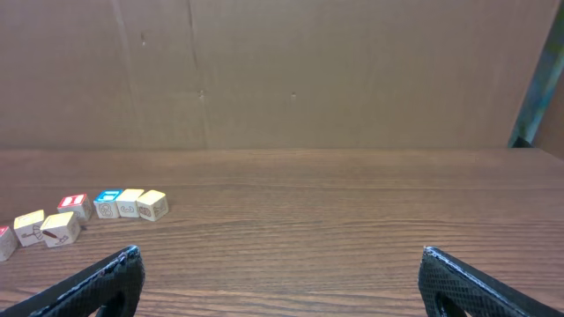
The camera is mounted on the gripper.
[request] If you want to line up with the wooden block at [28, 223], is it a left or a right move?
[reply] Left, judging by the image.
[request] Is the pale block at [62, 227] less than 22 cm away from the gripper tips or not?
[reply] No
